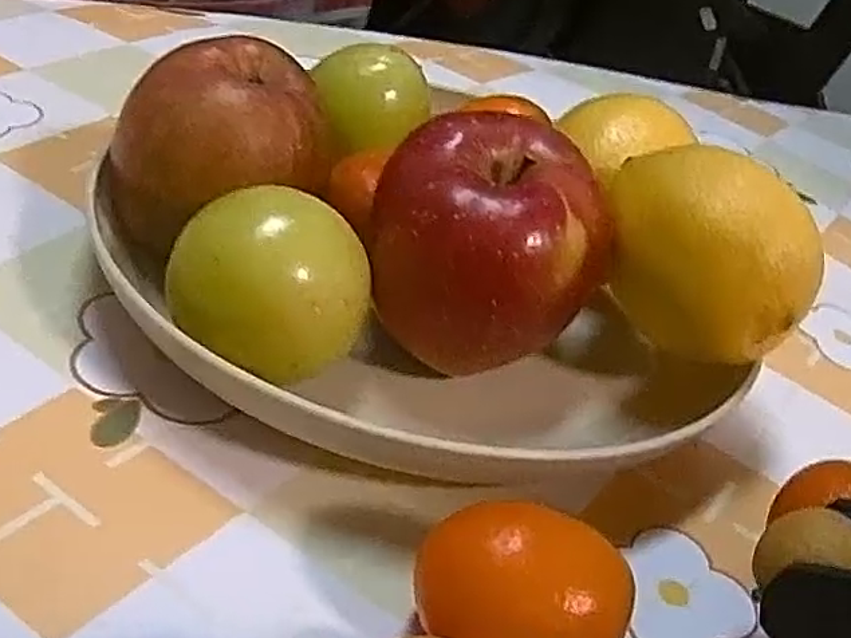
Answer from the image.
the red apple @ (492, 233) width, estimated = 5.9 centimeters
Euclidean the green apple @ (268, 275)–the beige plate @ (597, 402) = 10.1 centimeters
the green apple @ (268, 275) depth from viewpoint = 21.4 centimeters
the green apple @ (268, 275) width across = 4.6 centimeters
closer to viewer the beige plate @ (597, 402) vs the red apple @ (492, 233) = the red apple
